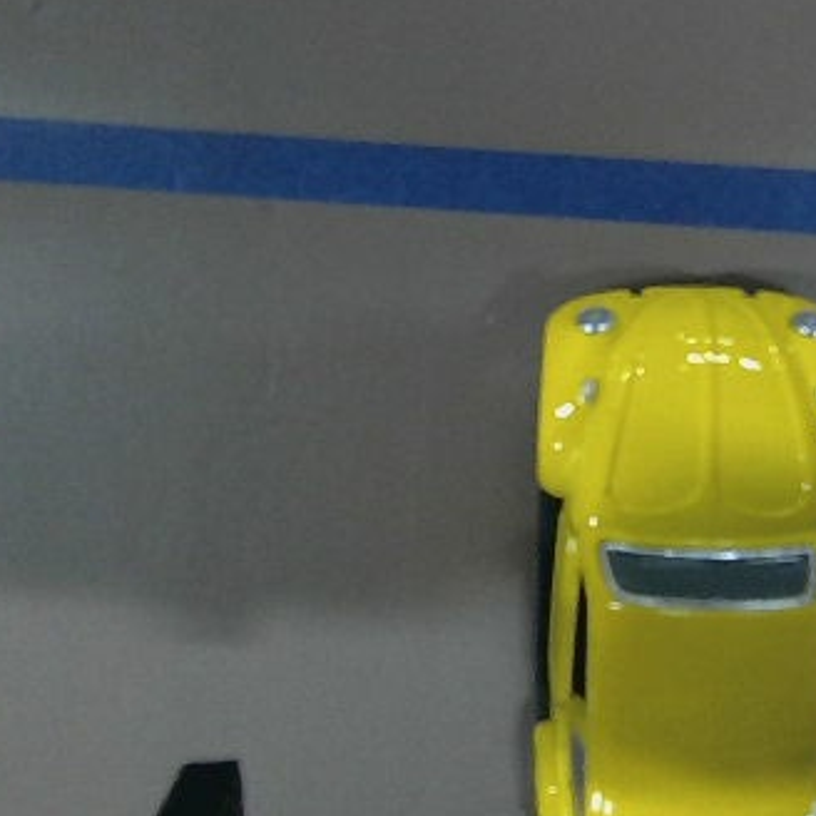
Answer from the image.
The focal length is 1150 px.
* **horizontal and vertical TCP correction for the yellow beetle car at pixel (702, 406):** 1.8 cm to the right, 5.1 cm up.
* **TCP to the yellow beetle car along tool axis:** 1.0 cm.
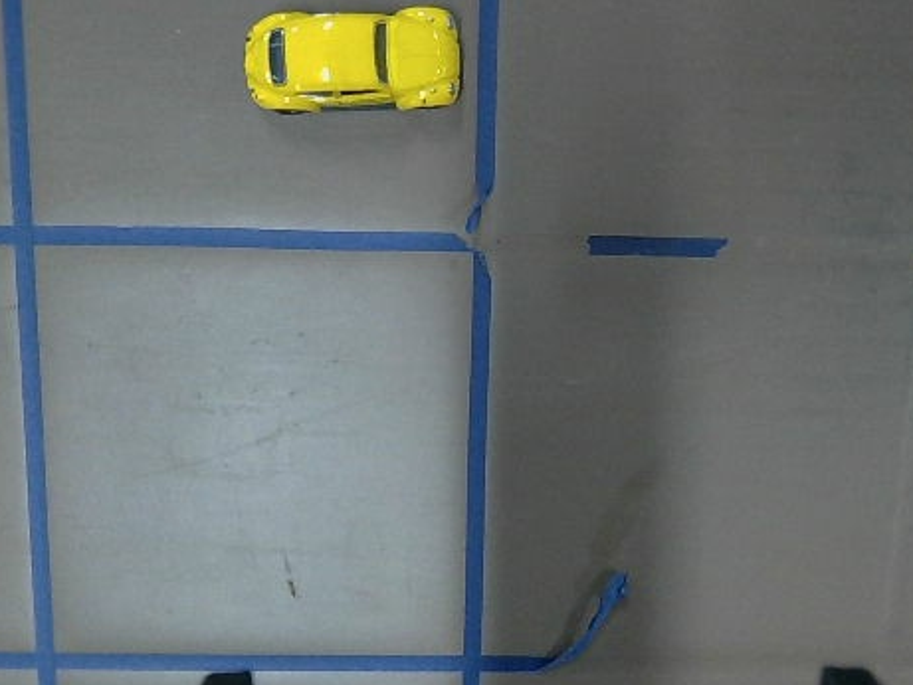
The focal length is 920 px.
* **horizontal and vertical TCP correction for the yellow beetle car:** 8.8 cm to the left, 16.2 cm up.
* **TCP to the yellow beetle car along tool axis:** 28.8 cm.
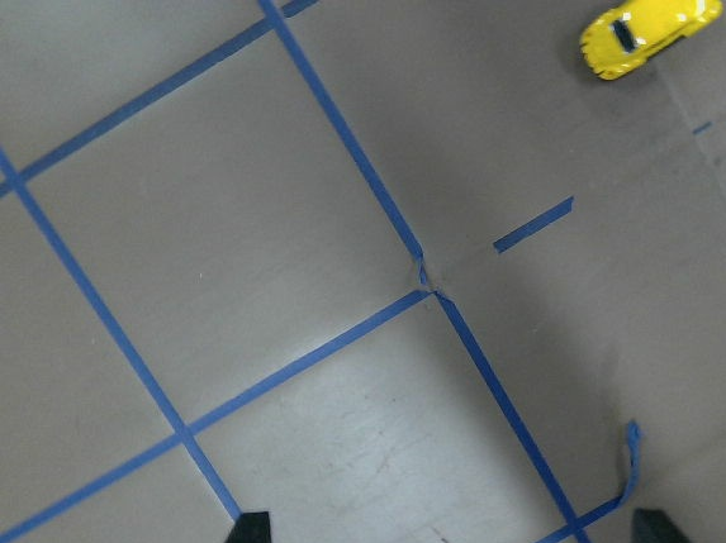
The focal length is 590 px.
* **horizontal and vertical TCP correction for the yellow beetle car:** 15.3 cm to the right, 23.0 cm up.
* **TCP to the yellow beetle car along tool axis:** 29.2 cm.
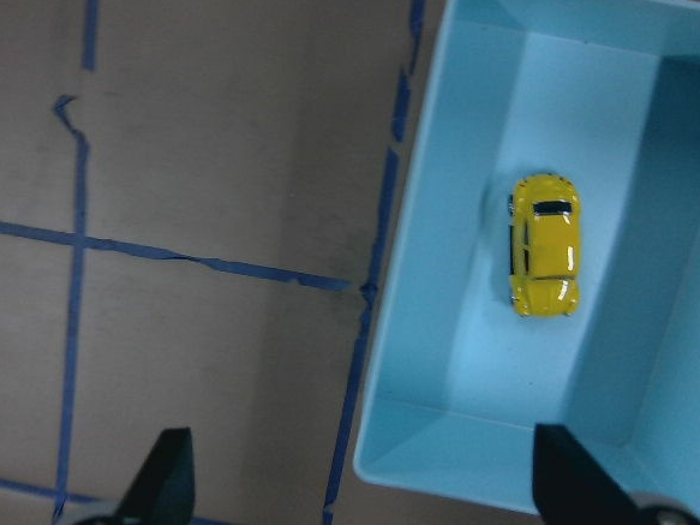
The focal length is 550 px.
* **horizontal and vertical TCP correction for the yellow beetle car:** 14.3 cm to the right, 6.0 cm up.
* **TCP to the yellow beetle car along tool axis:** 23.0 cm.
